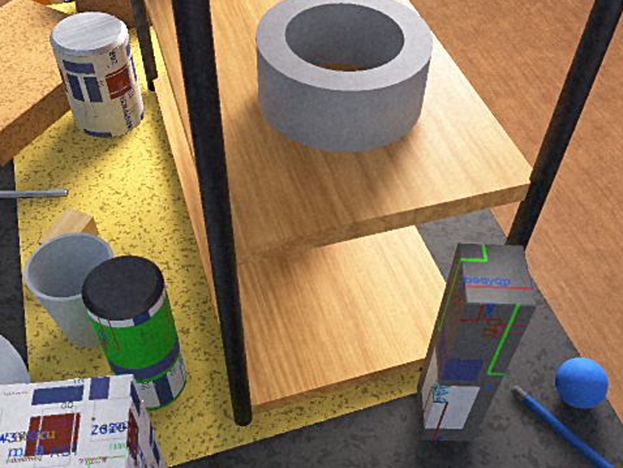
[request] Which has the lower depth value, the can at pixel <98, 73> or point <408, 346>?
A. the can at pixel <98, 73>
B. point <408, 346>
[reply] B. point <408, 346>
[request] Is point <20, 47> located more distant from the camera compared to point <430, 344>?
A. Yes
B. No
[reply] A. Yes
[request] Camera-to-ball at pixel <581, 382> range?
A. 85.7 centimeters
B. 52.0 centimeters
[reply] B. 52.0 centimeters
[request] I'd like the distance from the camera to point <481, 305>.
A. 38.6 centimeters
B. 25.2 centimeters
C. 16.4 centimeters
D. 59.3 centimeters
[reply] A. 38.6 centimeters
